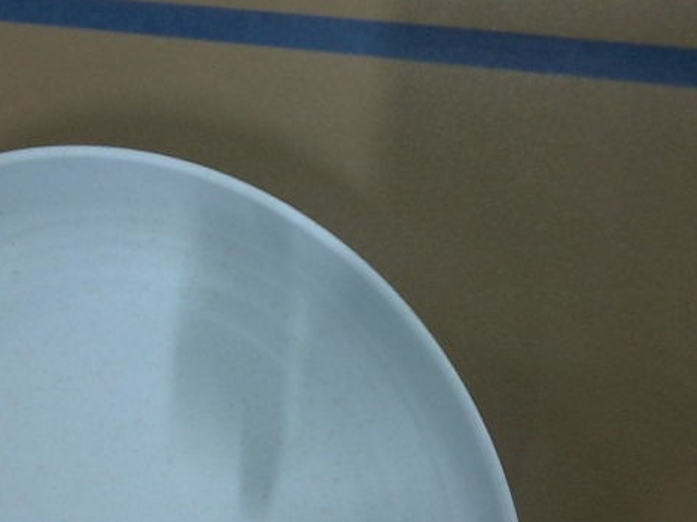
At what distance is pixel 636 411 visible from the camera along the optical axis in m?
0.180

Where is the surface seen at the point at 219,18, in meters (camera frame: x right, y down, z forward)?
(-0.037, -0.069, 0.196)

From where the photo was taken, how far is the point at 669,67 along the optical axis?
0.178m

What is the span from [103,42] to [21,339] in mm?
90

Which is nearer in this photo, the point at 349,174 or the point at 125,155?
the point at 125,155

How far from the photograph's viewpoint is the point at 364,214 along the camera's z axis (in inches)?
7.52

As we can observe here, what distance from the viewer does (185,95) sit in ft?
0.651

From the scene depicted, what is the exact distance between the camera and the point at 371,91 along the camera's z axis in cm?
19.0

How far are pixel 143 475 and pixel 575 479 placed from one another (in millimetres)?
119

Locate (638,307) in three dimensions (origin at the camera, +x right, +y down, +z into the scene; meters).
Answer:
(0.076, 0.012, 0.180)

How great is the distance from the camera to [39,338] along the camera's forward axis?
0.649ft

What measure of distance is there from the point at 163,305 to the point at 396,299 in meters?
0.070

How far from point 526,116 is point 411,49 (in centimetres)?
3.6

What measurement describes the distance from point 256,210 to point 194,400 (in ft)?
0.197

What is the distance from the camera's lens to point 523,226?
18.4 centimetres

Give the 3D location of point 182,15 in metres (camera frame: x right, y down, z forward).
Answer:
(-0.048, -0.071, 0.198)

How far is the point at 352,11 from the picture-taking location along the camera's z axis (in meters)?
0.191

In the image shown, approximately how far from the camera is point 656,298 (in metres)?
0.179

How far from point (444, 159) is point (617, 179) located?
0.045 m

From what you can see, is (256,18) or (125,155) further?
(256,18)
